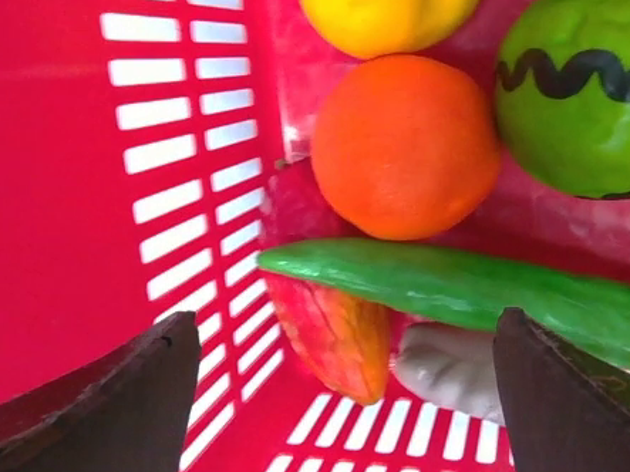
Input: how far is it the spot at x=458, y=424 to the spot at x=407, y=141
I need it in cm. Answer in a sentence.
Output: Measured in 3D, the distance from the spot at x=458, y=424 to the spot at x=407, y=141 is 13.9 centimeters.
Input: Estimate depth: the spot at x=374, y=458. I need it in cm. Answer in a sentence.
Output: The spot at x=374, y=458 is at a depth of 26.6 centimeters.
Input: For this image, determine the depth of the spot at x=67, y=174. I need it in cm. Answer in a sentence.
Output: The camera depth at the spot at x=67, y=174 is 19.2 centimeters.
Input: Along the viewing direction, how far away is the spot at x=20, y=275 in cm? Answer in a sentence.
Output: The range from the camera to the spot at x=20, y=275 is 17.7 centimeters.
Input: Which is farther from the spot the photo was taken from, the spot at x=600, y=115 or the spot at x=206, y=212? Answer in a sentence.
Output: Between the spot at x=600, y=115 and the spot at x=206, y=212, the more distant from the lens is the spot at x=206, y=212.
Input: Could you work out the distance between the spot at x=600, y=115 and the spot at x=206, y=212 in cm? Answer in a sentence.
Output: The spot at x=206, y=212 lies at a distance from the spot at x=600, y=115 of about 15.5 centimeters.
